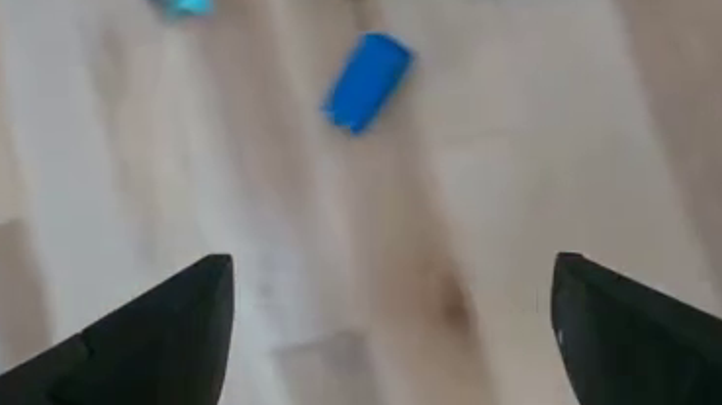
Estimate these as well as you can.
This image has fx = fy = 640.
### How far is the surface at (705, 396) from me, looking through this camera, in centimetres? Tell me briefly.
The distance between the lens and the surface at (705, 396) is 7.2 centimetres.

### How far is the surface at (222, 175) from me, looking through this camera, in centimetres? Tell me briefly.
The distance between the lens and the surface at (222, 175) is 26.7 centimetres.

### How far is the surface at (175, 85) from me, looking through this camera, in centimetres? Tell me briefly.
The distance between the lens and the surface at (175, 85) is 27.2 centimetres.

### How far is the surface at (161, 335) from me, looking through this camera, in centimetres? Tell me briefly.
The distance between the lens and the surface at (161, 335) is 7.4 centimetres.

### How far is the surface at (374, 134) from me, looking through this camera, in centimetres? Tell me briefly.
The distance between the lens and the surface at (374, 134) is 26.1 centimetres.

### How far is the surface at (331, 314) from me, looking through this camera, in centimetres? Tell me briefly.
The distance between the lens and the surface at (331, 314) is 26.0 centimetres.

